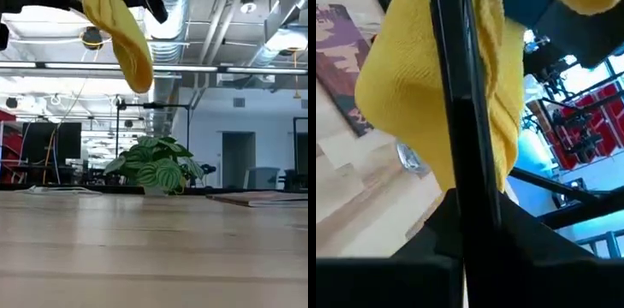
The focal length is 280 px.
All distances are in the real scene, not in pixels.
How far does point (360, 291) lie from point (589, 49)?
144mm

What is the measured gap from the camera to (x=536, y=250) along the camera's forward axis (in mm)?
63

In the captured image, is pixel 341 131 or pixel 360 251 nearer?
pixel 360 251

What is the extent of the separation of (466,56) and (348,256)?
0.330 m

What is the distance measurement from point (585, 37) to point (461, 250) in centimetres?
12.1

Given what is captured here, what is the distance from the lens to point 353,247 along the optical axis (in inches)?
13.28

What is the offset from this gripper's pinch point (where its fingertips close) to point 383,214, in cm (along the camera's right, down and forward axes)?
(-13.2, 7.0, 29.4)

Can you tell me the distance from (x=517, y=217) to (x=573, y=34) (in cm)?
10.4

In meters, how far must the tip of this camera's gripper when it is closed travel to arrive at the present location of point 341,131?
0.352

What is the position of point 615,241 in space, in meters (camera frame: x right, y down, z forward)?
(1.971, 1.191, 3.851)

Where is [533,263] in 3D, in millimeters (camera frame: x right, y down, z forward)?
(13, 23, 59)

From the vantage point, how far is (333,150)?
372 mm

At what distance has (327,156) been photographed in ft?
1.181

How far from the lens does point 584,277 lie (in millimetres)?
43

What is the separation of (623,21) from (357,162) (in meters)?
0.369

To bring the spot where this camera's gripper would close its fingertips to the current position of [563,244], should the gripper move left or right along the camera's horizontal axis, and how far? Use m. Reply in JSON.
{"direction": "right", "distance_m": 0.019}

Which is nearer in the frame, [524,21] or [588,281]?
[588,281]

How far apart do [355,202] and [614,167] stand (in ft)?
12.664

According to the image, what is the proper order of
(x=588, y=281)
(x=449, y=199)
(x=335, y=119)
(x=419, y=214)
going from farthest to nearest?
1. (x=419, y=214)
2. (x=335, y=119)
3. (x=449, y=199)
4. (x=588, y=281)

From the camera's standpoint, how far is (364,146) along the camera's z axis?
42.7cm

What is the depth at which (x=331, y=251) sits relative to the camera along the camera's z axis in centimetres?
31.1

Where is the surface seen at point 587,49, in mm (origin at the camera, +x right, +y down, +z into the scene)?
(57, -51, 139)

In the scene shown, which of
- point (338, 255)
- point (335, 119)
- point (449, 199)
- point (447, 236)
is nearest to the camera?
point (447, 236)

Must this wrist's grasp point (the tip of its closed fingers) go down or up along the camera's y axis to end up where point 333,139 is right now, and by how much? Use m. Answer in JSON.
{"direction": "up", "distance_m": 0.041}

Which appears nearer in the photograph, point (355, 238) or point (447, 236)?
point (447, 236)

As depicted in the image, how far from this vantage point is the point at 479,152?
0.077 meters

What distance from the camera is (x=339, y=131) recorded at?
1.296 feet
